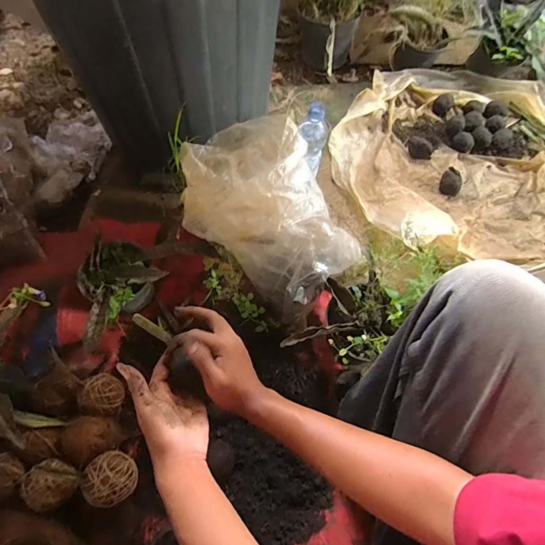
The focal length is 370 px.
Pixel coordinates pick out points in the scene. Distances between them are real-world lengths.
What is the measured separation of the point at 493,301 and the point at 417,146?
2.423 ft

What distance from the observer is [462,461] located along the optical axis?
1.186ft

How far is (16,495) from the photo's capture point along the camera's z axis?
565mm

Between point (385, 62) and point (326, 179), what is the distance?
18.06 inches

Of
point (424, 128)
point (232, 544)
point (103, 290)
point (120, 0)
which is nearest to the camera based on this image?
point (232, 544)

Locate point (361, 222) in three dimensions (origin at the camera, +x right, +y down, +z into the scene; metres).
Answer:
(0.211, -0.119, 0.872)

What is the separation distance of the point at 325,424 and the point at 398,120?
2.983ft

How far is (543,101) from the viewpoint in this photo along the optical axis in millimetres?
1021

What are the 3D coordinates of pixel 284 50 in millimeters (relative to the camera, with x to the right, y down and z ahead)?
(39, -708, 1172)

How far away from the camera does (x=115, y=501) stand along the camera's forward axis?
56.0cm

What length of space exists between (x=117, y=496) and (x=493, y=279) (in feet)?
1.959

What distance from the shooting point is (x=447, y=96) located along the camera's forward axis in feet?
3.411

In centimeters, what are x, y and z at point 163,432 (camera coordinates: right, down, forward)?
(-10.7, 15.7, 36.0)

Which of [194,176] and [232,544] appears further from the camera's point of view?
[194,176]

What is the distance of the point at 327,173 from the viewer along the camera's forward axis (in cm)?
94.6

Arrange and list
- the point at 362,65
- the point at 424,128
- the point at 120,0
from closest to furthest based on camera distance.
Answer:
the point at 120,0
the point at 424,128
the point at 362,65

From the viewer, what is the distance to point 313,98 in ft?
3.487

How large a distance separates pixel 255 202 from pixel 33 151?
2.078ft

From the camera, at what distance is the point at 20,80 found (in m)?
1.060

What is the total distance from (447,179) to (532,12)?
1.774ft

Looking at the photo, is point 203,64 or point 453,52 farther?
point 453,52

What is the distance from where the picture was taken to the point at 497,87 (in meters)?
1.073

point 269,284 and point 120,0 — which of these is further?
point 269,284
